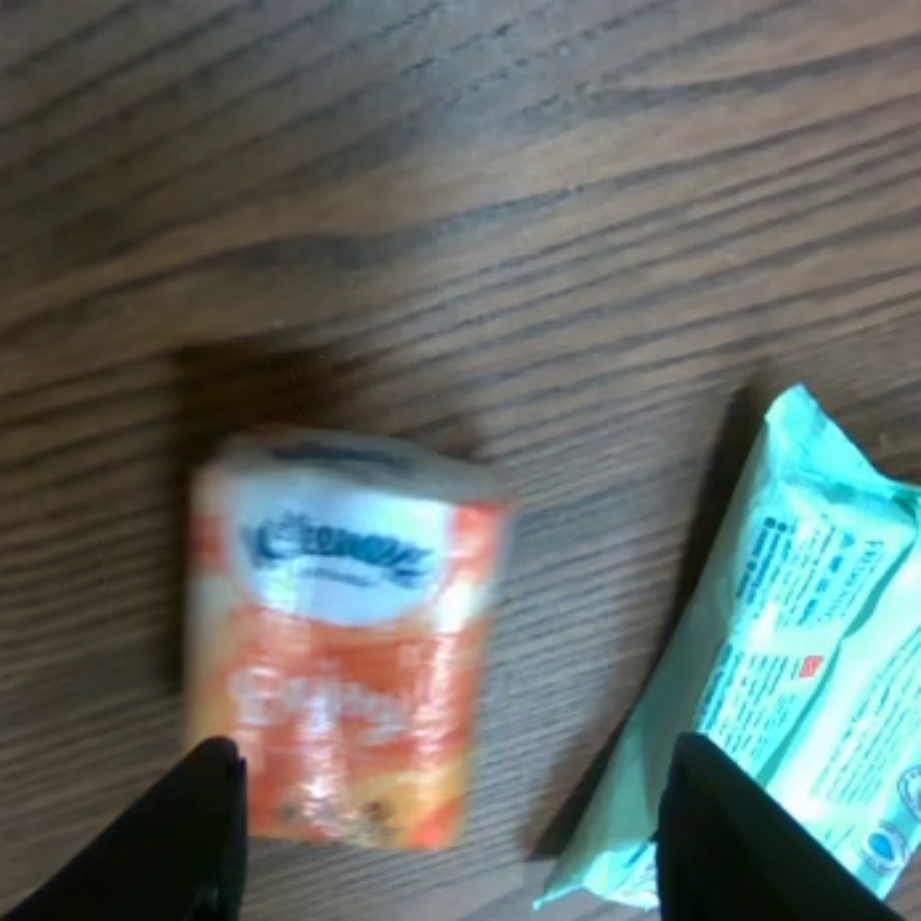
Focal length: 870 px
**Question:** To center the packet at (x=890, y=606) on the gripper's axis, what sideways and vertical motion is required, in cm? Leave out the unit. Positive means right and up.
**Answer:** [8.6, -2.1]

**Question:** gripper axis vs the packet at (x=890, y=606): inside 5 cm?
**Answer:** No

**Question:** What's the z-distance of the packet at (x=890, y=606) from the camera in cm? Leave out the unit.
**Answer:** 16.2

